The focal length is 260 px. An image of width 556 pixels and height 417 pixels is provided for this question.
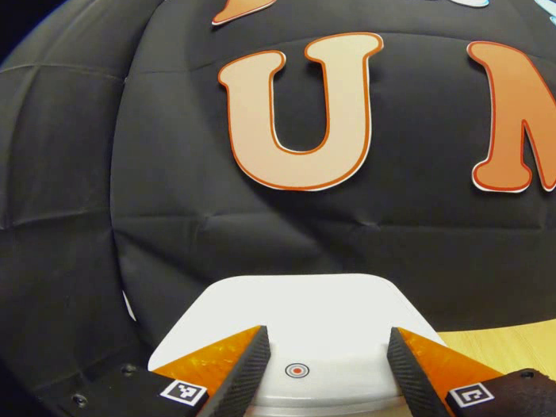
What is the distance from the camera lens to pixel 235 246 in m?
0.559

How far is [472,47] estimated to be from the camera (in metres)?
0.257

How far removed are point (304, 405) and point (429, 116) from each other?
0.449m

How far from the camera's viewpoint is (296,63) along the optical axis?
0.419 m

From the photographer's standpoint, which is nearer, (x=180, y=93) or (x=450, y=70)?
(x=450, y=70)

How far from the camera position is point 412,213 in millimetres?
394

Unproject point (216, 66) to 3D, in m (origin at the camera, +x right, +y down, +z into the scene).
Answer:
(-0.164, -0.371, 0.500)

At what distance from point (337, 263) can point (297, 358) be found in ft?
1.197

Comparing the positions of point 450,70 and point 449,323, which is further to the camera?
point 449,323

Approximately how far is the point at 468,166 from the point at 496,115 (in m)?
0.120

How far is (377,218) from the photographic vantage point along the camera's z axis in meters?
0.422

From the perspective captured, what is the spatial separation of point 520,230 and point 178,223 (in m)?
0.735

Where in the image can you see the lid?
(315, 317)

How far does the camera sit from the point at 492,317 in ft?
1.264

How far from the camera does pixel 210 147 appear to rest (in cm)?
54.4

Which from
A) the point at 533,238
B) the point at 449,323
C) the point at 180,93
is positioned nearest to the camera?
the point at 533,238

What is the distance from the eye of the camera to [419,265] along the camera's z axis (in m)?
0.418

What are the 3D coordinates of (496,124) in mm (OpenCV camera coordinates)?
(348, -169, 282)
